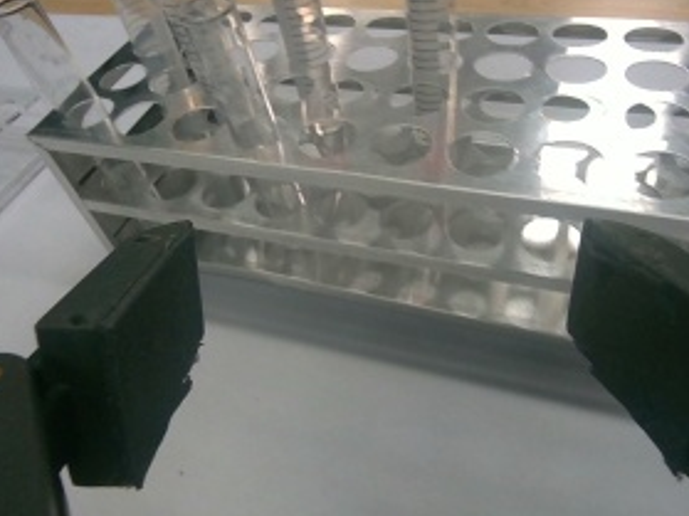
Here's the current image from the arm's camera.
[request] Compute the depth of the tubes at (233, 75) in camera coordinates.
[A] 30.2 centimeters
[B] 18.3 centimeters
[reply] B
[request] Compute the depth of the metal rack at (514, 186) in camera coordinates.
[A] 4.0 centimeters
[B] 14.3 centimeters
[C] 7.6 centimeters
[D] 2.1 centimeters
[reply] B
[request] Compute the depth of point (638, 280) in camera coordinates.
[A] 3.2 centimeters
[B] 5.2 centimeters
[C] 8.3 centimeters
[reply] C
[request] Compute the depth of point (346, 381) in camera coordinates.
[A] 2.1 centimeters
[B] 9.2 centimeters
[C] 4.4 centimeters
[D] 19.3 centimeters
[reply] D
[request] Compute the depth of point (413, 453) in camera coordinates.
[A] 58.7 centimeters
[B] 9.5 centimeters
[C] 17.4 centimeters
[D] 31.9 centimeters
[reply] C
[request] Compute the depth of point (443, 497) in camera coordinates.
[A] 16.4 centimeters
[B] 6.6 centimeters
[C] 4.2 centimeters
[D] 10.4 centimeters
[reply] A
